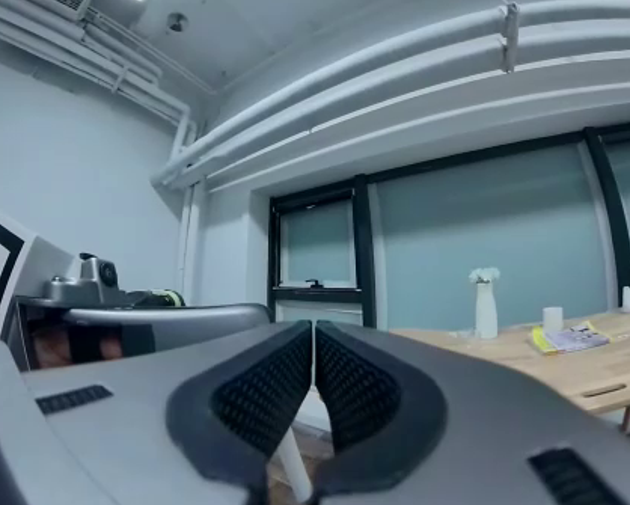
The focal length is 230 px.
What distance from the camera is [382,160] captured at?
1.388 metres

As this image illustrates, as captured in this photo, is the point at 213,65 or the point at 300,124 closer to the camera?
the point at 300,124

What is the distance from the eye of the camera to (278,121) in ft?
4.263

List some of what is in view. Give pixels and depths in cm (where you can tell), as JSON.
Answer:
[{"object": "table", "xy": [618, 353]}, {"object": "yellow booklet", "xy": [573, 339]}, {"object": "white vase", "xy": [483, 302], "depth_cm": 82.5}, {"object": "small white cup", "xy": [552, 318]}]

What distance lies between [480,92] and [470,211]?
739mm

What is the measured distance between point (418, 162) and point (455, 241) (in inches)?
23.65

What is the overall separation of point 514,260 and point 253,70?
108.63 inches

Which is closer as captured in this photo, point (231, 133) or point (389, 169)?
point (231, 133)

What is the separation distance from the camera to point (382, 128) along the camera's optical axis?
1.306 metres

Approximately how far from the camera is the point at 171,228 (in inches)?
88.79

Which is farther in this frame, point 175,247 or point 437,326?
point 175,247

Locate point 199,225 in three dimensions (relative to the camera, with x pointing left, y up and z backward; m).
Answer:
(1.155, 0.244, -2.128)

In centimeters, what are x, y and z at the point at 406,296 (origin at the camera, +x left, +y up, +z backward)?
(-61.3, -30.8, -149.1)

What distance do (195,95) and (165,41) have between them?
71.7 centimetres

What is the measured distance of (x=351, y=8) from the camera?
1.248 meters

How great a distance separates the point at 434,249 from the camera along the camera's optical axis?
139.9 centimetres

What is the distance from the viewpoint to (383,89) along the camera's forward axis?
96.7 centimetres

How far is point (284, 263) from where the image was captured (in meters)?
2.064
